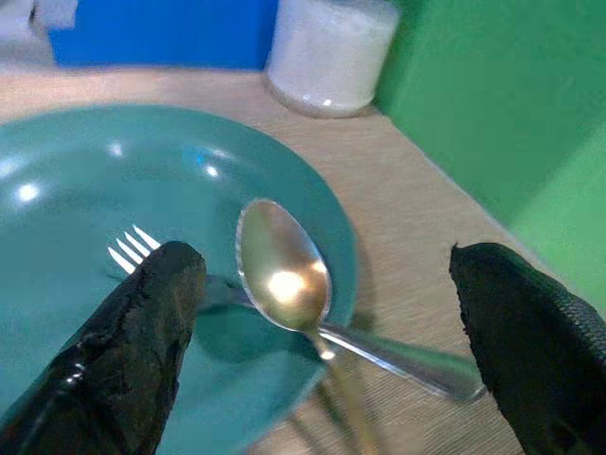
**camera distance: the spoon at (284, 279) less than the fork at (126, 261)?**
Yes

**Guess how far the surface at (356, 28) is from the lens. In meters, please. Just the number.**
0.309

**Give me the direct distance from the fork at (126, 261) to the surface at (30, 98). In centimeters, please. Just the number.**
18.8

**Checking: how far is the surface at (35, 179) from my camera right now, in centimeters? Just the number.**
21.6

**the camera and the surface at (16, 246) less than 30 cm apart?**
Yes

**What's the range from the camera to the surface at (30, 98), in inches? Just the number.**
11.5

